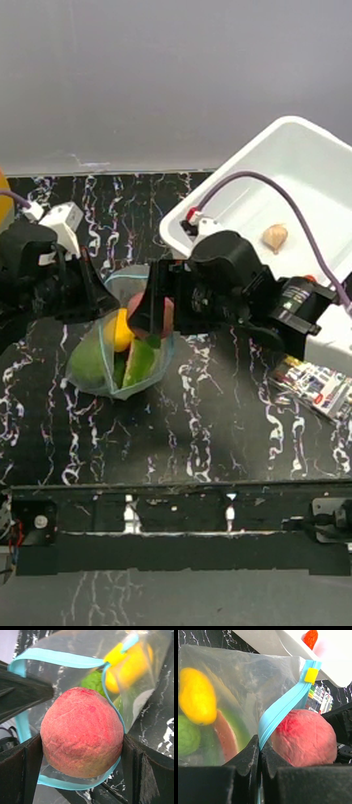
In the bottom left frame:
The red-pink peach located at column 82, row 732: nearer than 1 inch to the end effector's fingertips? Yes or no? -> No
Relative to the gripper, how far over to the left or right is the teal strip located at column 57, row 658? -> Roughly 1.6 centimetres left for the teal strip located at column 57, row 658.
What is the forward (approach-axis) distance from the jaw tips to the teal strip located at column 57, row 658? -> About 2.5 centimetres.
